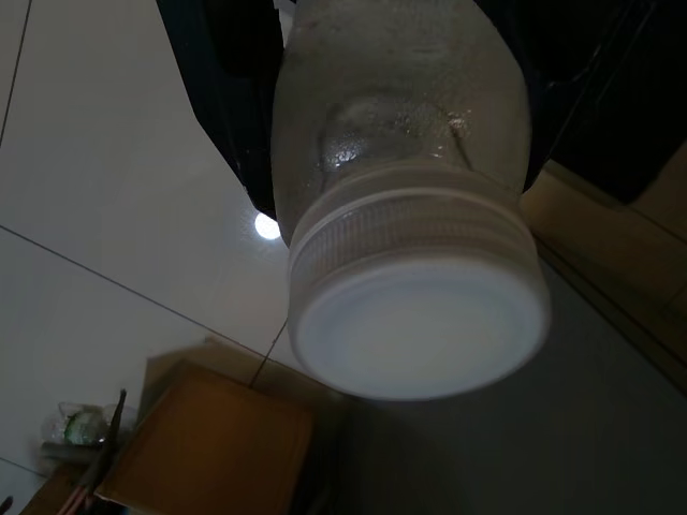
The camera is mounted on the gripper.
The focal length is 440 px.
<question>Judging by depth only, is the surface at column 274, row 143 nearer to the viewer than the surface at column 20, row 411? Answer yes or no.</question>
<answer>Yes</answer>
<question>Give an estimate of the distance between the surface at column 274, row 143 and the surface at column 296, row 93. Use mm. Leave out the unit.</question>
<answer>9</answer>
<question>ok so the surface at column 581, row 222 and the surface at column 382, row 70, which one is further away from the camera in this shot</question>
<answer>surface at column 581, row 222</answer>
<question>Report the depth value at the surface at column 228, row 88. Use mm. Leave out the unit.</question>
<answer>68</answer>
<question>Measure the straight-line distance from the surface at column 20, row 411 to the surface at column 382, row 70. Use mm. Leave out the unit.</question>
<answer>1106</answer>
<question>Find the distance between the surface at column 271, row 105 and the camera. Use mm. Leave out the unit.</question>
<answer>74</answer>
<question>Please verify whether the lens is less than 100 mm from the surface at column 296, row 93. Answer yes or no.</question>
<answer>Yes</answer>
